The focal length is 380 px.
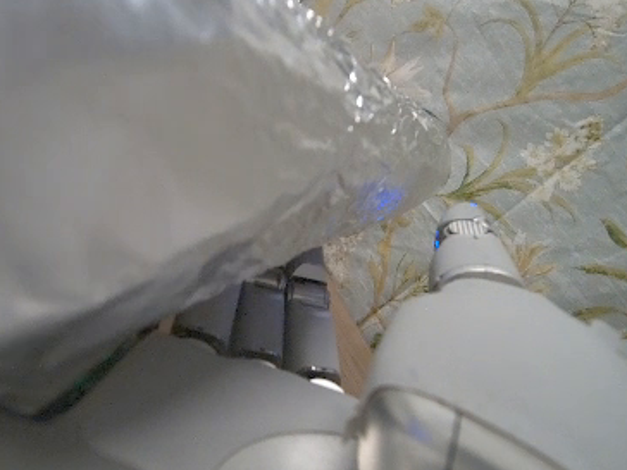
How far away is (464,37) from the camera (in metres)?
0.55

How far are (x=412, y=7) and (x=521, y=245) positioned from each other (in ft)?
1.13

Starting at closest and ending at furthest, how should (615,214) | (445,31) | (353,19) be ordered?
(615,214) < (445,31) < (353,19)

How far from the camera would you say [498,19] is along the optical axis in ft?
1.75

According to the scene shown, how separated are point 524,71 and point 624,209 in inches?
7.52

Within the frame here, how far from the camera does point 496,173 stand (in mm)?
513

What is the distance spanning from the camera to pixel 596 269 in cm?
45.7

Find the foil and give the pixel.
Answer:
(40, 173)

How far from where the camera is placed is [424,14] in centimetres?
57.6

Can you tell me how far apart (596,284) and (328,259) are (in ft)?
1.10

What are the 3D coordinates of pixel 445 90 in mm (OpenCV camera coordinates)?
(176, -178, 551)

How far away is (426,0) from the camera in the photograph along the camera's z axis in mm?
577

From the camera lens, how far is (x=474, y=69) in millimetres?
538

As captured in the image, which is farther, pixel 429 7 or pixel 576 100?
pixel 429 7

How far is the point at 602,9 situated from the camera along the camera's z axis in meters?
0.49

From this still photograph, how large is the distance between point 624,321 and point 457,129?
28.3 centimetres

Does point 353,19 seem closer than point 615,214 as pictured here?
No

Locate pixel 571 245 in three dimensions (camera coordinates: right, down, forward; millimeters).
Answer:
(299, 14, 470)
